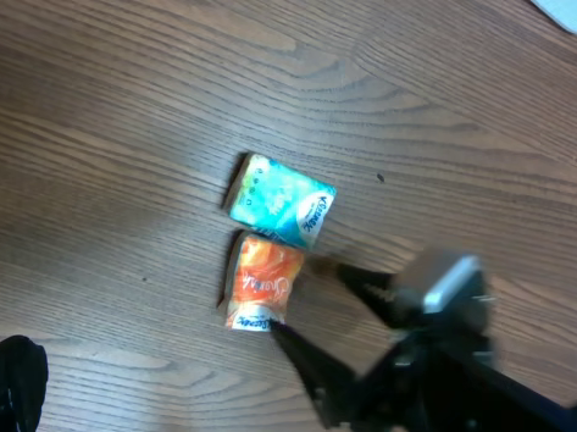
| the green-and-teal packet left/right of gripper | Right. |
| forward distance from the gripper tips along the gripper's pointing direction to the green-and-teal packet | 207 mm. |
